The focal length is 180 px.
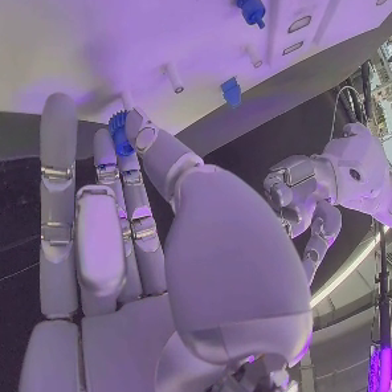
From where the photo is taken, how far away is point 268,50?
15.4cm

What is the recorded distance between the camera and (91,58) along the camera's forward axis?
8.0cm

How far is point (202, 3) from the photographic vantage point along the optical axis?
0.262 ft

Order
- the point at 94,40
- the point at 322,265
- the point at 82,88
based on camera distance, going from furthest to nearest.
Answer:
1. the point at 322,265
2. the point at 82,88
3. the point at 94,40

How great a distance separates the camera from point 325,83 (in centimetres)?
41.6

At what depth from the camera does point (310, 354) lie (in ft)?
7.008

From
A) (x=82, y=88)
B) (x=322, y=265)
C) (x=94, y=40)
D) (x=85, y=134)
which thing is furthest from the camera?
(x=322, y=265)

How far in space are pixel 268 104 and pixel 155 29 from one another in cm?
37.0

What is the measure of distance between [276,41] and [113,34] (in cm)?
14.0

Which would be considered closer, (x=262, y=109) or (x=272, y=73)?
(x=272, y=73)

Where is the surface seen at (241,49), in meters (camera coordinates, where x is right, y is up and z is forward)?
(0.045, 0.107, 0.142)

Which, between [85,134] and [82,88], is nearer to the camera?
[82,88]

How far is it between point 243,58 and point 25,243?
0.726 m

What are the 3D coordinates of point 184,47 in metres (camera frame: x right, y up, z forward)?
(-0.006, 0.085, 0.111)

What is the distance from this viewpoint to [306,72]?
26.5 centimetres

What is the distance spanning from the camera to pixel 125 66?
102 millimetres

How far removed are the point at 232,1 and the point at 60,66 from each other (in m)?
0.108

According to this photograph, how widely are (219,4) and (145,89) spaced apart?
3.25 inches

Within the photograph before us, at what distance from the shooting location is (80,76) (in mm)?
86

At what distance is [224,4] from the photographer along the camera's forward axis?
86mm

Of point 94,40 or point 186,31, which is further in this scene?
point 186,31

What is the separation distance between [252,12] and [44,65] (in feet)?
0.395

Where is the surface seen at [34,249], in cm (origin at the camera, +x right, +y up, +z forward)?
(-55.7, -15.9, 45.4)
